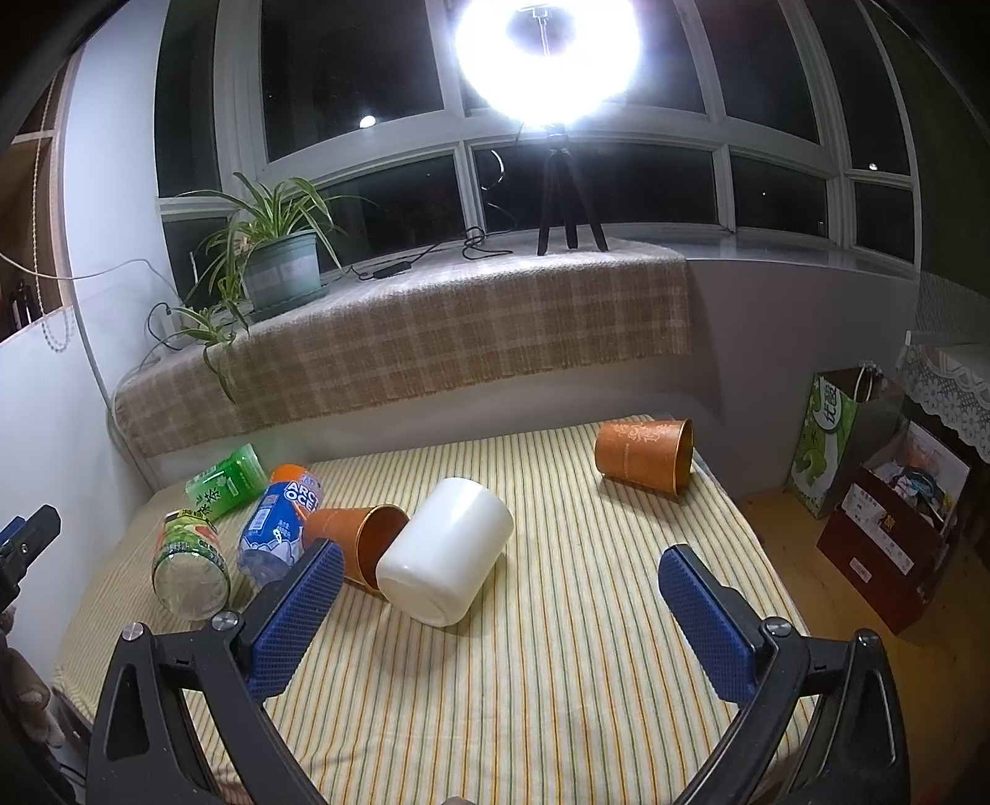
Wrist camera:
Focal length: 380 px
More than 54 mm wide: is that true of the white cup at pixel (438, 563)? yes
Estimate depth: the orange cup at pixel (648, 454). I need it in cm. Around 31.9 cm.
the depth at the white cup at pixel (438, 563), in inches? The white cup at pixel (438, 563) sits about 9.2 in away.
